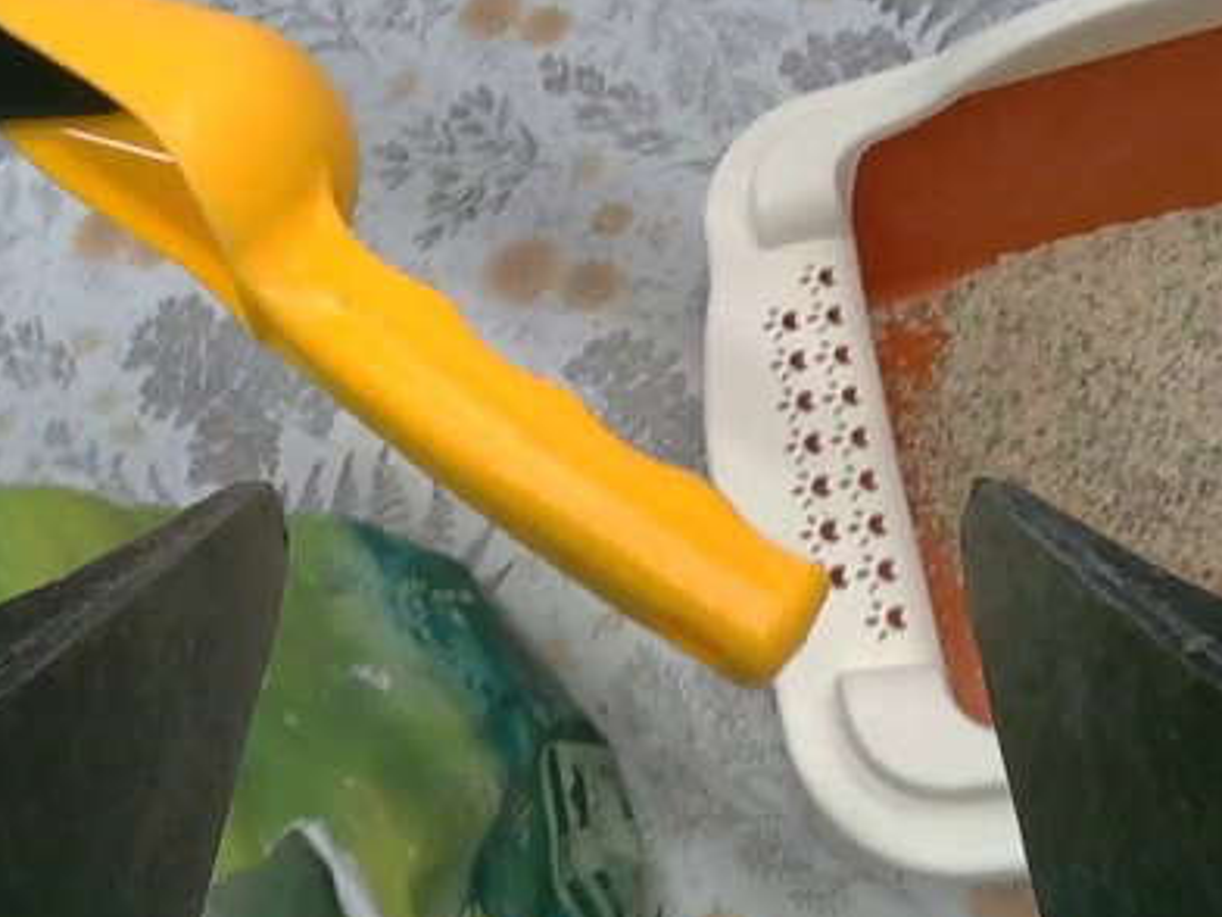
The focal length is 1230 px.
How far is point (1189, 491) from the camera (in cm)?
46.1
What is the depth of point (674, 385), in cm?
57.9
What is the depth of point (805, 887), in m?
0.47
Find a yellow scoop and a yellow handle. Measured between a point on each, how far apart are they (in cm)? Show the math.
Yellow scoop: at (219, 160), depth ≈ 21.1 cm
Yellow handle: at (628, 525), depth ≈ 20.0 cm
Offset in the image plane ≈ 9.3 cm
Depth offset = 21.1 − 20.0 = 1.1 cm
Total distance = √(offset in the image plane² + depth offset²) = √(9.3² + 1.1²) = 9.4 cm
